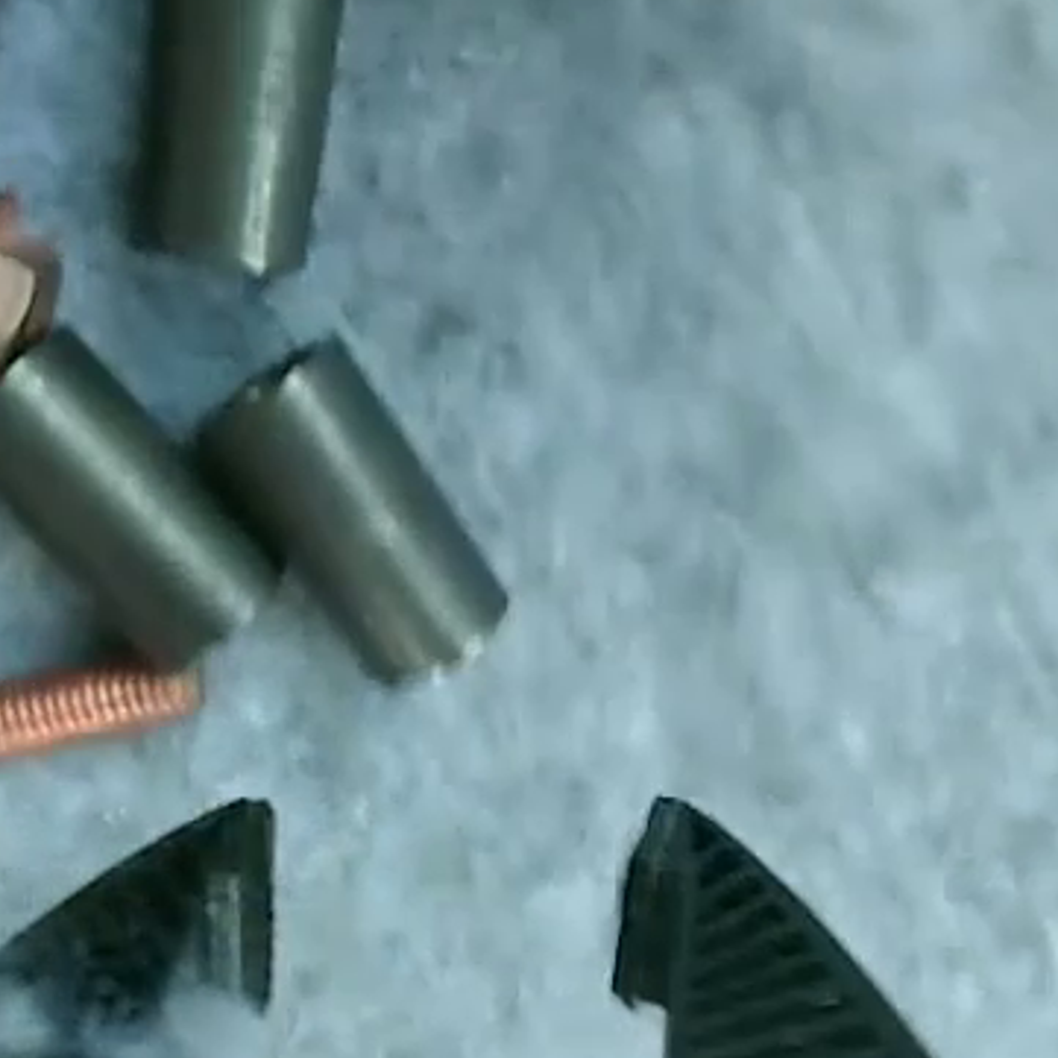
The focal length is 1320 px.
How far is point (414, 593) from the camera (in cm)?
13.3
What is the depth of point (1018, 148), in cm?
13.5
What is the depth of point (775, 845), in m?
0.160
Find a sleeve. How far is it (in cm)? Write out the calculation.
Location: (356, 505)
Opposite edges: (258, 379), (450, 667)
Size in the image = sqrt((450 - 258)**2 + (667 - 379)**2) = 346 px
Real size ~ 3.5 cm
Distance = focal length * real size / size in the image = 1320 * 3.5 / 346 = 13.4 cm
